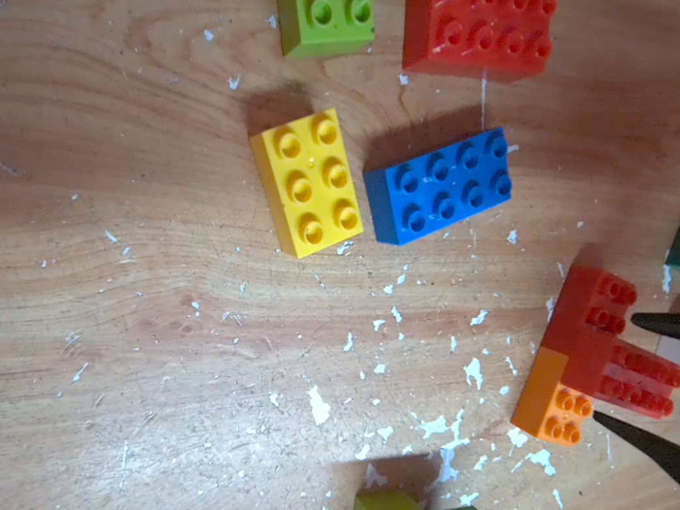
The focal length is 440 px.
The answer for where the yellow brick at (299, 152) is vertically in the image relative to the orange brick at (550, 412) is up.
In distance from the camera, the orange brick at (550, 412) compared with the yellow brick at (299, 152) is farther.
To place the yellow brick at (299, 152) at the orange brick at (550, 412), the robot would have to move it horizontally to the right in the image.
